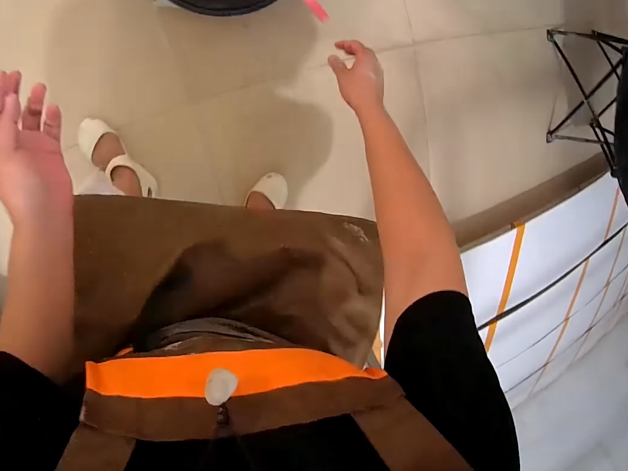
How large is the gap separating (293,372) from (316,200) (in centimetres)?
72.3

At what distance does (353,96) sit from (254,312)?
32.3 centimetres

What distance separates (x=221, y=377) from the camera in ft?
0.752

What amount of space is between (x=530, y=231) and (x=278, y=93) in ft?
3.173

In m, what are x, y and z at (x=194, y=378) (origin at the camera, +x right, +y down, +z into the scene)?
(-0.084, 0.110, 0.253)

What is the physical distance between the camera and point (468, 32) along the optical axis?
0.883 metres

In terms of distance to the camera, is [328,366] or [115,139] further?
[115,139]

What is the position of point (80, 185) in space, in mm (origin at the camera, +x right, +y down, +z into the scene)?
(-452, -94, 608)

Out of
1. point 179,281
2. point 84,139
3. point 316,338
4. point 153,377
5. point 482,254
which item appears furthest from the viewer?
point 482,254

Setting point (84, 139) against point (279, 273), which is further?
point (84, 139)

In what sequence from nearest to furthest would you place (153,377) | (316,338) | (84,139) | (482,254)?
(153,377) → (316,338) → (84,139) → (482,254)

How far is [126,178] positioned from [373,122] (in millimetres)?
577

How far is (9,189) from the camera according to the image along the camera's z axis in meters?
0.207

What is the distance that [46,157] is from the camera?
0.238 metres

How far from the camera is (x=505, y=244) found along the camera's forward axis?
113.3 centimetres

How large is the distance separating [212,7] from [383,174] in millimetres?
506

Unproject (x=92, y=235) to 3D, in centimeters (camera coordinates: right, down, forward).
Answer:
(-32.6, 0.5, 47.4)

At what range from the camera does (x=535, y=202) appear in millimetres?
948

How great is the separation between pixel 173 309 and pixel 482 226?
757mm

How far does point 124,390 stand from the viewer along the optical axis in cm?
22.7

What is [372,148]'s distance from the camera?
1.472 feet

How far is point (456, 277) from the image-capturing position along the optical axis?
34.8 cm

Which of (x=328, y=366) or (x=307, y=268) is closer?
(x=328, y=366)
